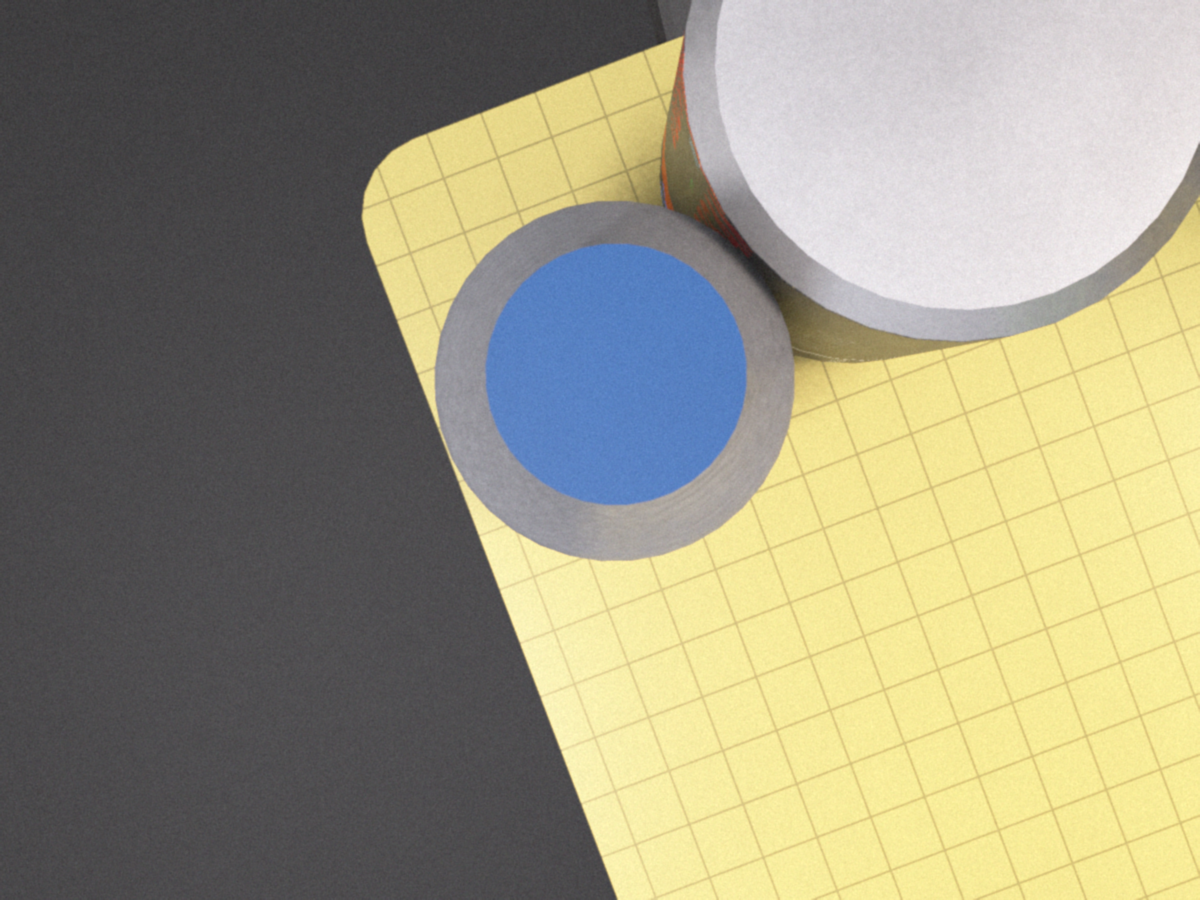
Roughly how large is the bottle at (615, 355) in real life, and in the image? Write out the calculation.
Actual span ≈ 5.0 cm
Edge pixels: (615, 201), (615, 560)
Span in pixels = 560 - 201 = 359 px
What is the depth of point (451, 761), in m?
1.16
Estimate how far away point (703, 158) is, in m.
0.23
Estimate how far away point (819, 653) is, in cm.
33.5
